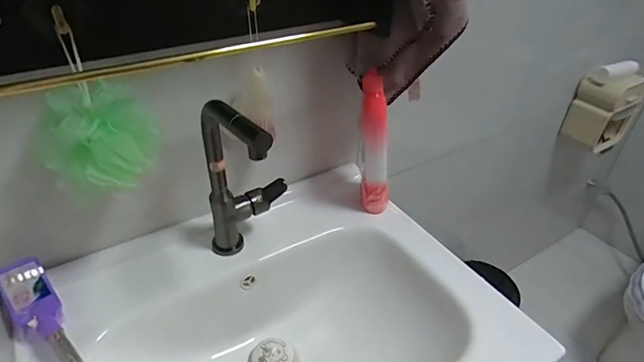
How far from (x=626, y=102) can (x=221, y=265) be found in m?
1.303

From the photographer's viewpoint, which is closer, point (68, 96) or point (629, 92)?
point (68, 96)

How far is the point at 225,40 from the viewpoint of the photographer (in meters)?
0.591

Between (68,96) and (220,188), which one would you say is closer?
(68,96)

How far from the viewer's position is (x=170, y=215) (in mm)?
694

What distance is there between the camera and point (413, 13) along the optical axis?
590mm

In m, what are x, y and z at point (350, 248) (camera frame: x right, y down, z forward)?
(0.050, 0.118, 0.721)

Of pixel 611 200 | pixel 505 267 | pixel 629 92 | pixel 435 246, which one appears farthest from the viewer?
pixel 505 267

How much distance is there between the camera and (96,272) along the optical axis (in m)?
0.627

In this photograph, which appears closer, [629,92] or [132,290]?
[132,290]

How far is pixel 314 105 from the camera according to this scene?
797 mm

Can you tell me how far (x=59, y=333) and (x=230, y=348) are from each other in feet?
0.790

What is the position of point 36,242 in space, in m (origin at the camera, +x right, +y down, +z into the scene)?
(-0.419, 0.090, 0.607)

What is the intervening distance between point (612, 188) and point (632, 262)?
0.555 meters

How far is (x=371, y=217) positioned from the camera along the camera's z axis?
772 mm

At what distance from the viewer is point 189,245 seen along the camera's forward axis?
27.03 inches

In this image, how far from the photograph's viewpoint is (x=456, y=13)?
0.645 meters

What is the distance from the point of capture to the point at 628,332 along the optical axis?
4.974 feet

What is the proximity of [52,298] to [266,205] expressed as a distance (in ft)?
1.046

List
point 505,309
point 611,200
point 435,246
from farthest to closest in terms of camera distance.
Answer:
point 611,200, point 435,246, point 505,309

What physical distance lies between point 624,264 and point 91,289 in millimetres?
2709

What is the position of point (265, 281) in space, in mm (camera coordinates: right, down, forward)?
(-95, 170, 697)

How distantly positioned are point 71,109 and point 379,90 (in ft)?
1.376
